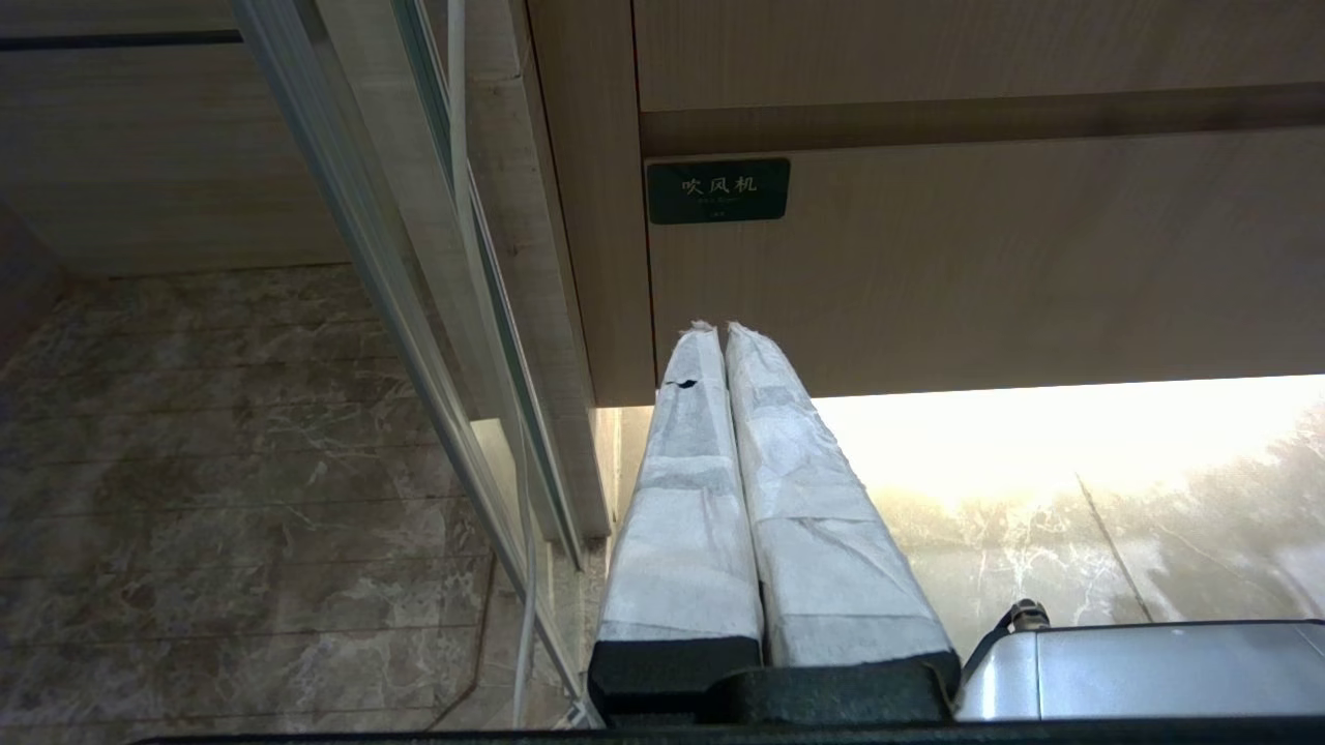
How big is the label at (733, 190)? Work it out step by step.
Actual size ~ 10.2 cm
Endpoints: (647, 194), (788, 188)
Size in the image = sqrt((788 - 647)**2 + (194 - 188)**2) = 141 px
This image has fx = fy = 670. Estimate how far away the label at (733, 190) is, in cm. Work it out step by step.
Depth = focal length * actual size / size in the image = 670 * 10.2 / 141 = 48.5 cm
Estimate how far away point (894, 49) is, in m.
0.40
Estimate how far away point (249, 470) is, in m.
0.84
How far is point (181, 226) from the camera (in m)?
1.04
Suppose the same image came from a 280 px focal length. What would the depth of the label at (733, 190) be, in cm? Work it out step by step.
Depth = focal length * actual size / size in the image = 280 * 10.2 / 141 = 20.3 cm
